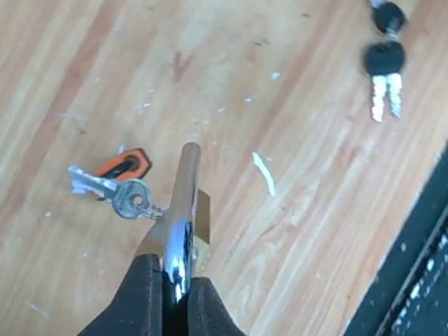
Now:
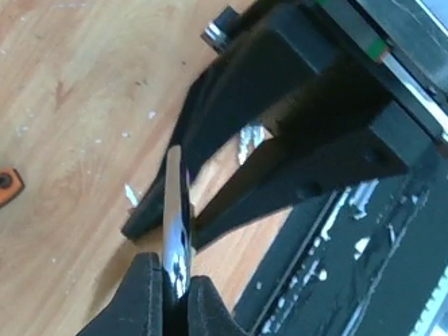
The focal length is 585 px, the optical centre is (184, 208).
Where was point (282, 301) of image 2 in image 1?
[431, 263]
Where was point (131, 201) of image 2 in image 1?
[260, 169]
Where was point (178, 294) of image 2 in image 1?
on the gripper
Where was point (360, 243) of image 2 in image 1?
out of view
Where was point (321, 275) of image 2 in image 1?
out of view
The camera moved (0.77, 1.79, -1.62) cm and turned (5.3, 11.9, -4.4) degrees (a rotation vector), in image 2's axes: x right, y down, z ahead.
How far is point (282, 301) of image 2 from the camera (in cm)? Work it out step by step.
In image 1: (431, 263)
Lens distortion: small
With the camera's turn undone = (431, 263) rotated by (-5.3, -11.9, 4.4) degrees = (293, 327)
Disparity in y = 327 - 301 = 26 px
Pixels from centre = 327 - 208 = 119 px
Depth = (focal length · move down - pixels from centre · move ahead) / disparity = (585 · 1.79 - 119 · (-1.62)) / 26 = (1047.15 - (-192.78)) / 26 = 1239.93 / 26 = 47.7 cm
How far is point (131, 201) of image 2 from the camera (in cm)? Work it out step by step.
In image 1: (260, 169)
Lens distortion: small
With the camera's turn undone = (260, 169) rotated by (-5.3, -11.9, 4.4) degrees = (139, 225)
Disparity in y = 225 - 201 = 24 px
Pixels from centre = 225 - 208 = 17 px
Depth = (focal length · move down - pixels from centre · move ahead) / disparity = (585 · 1.79 - 17 · (-1.62)) / 24 = (1047.15 - (-27.54)) / 24 = 1074.69 / 24 = 44.8 cm
